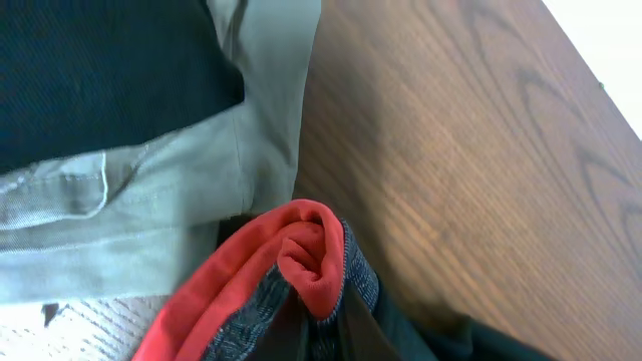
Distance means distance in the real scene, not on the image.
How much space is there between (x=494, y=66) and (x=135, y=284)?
31.5 cm

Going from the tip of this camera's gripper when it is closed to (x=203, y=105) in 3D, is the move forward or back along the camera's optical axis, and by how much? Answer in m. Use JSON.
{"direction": "forward", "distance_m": 0.024}

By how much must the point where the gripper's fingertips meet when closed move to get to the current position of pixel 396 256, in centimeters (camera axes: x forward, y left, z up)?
(13.2, -5.2, -1.9)

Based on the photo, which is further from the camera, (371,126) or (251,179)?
(371,126)

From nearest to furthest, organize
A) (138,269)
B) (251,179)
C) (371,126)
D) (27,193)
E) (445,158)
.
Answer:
(27,193) < (138,269) < (251,179) < (371,126) < (445,158)

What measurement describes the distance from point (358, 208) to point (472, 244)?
10.9cm

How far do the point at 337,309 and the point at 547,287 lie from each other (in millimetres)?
301

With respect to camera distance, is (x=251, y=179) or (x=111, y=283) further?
(x=251, y=179)

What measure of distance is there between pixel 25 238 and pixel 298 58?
0.15 metres

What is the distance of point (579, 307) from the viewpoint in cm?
30.7

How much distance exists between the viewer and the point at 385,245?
0.22 m

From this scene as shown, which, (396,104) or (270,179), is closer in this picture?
(270,179)

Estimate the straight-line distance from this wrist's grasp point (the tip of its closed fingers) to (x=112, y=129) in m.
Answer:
0.08

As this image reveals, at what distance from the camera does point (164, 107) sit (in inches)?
4.27

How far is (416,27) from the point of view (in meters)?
0.26

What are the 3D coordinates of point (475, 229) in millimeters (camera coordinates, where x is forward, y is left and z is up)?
(261, -123, -39)

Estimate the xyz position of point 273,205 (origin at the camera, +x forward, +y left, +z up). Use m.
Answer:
(0.176, 0.027, -0.013)

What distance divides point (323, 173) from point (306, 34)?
0.08m

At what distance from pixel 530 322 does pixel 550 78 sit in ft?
0.77

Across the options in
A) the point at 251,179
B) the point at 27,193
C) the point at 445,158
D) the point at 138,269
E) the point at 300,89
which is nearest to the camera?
the point at 27,193

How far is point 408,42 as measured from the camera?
0.825ft

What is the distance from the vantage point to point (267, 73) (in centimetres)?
17.9

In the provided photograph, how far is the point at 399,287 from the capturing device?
8.88 inches

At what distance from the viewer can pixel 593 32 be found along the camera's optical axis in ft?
1.09

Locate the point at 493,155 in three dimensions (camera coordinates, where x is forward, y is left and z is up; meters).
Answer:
(0.278, -0.145, 0.021)

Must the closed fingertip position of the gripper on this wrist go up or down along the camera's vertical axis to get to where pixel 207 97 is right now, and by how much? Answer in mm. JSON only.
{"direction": "up", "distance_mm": 64}

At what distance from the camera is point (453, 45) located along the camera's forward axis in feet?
0.89
